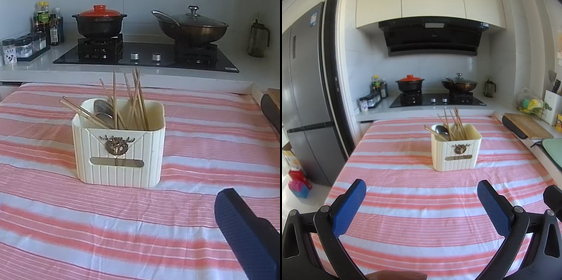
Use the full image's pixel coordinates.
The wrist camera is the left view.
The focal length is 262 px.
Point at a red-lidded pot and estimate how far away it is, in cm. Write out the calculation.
Location: (99, 21)
Endpoints: (76, 21), (122, 21)
Apparent size = 122 - 76 = 46 px
Physical size ≈ 20.8 cm
Distance = focal length * physical size / apparent size = 262 * 20.8 / 46 = 118.5 cm
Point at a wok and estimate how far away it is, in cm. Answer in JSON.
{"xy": [193, 27], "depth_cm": 96.9}
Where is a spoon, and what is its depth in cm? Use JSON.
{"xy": [103, 110], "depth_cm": 54.3}
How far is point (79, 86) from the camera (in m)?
0.950
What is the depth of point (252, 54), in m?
1.200
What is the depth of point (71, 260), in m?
0.337
